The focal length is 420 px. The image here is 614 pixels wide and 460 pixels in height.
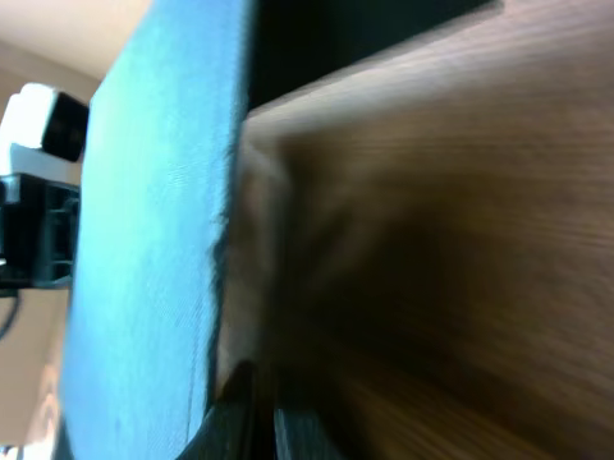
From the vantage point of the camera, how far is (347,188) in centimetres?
19.5

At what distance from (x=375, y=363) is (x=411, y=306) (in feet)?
0.089

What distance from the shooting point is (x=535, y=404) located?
11.9 centimetres

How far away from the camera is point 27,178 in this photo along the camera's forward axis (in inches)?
8.56

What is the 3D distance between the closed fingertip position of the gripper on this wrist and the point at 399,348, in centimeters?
7.6

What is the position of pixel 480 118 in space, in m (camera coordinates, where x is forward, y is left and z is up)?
(0.149, -0.059, 0.039)

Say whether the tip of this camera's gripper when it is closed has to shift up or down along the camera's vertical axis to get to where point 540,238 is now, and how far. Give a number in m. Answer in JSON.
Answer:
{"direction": "up", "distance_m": 0.032}

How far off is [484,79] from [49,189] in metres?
0.226

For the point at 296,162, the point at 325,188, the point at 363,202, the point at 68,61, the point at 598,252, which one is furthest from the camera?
the point at 68,61

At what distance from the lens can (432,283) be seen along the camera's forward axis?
0.496 ft

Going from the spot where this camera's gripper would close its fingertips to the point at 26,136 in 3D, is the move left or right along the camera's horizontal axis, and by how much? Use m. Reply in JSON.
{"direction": "left", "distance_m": 0.163}

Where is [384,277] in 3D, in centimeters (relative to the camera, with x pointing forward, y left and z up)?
(16.8, -3.0, -1.9)

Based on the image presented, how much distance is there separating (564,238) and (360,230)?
3.06 inches

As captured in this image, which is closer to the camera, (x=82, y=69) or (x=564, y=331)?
(x=564, y=331)

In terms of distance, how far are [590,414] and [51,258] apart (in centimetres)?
24.7

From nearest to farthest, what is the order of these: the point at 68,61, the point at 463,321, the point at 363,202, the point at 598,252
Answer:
the point at 598,252, the point at 463,321, the point at 363,202, the point at 68,61

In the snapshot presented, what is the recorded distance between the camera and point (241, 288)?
0.817 ft

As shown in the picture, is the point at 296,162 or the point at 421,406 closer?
the point at 421,406

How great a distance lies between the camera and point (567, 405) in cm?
11.4

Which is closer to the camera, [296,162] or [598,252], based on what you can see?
[598,252]

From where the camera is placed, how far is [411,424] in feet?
0.479

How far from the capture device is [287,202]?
22.9 cm

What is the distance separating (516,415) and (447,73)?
120 mm

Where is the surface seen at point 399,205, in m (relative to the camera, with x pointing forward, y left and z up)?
(0.169, -0.036, 0.010)

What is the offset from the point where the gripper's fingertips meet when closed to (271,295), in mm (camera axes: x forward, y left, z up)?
(129, 10, -1)

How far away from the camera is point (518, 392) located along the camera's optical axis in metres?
0.123
